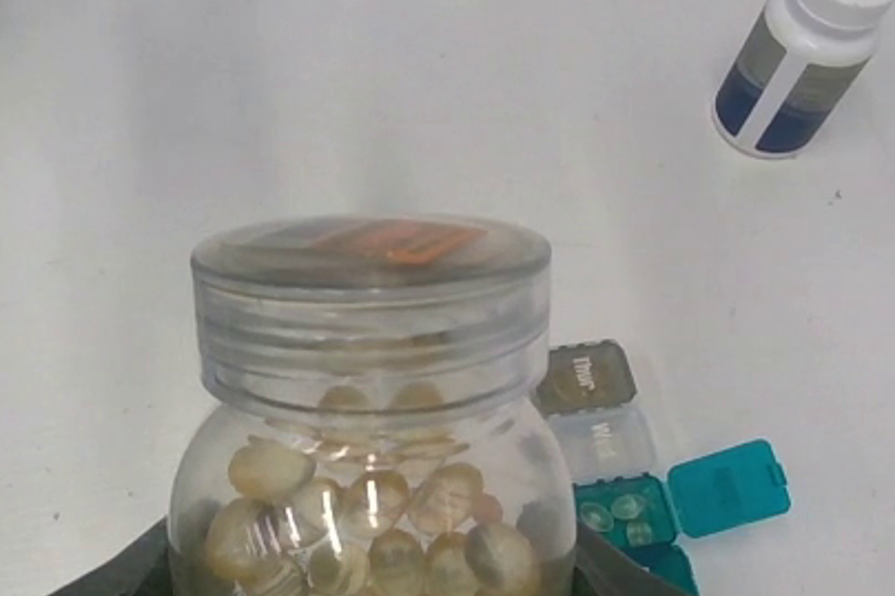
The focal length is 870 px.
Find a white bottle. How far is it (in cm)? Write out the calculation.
Pixel: (811, 43)
Endpoints: (763, 16), (852, 81)
Span in pixels = sqrt((852 - 763)**2 + (81 - 16)**2) = 110 px
Actual span ~ 4.8 cm
Distance = focal length * actual span / span in pixels = 870 * 4.8 / 110 = 38.0 cm
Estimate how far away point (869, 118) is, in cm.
43.2
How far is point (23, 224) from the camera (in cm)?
38.4
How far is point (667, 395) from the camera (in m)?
0.37
